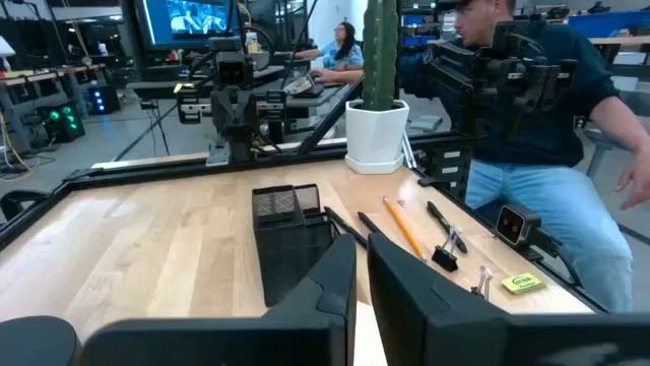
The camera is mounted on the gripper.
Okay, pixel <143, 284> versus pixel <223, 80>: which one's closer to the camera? pixel <143, 284>
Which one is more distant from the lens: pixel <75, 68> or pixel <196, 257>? pixel <75, 68>
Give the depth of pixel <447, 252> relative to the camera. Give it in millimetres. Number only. 418
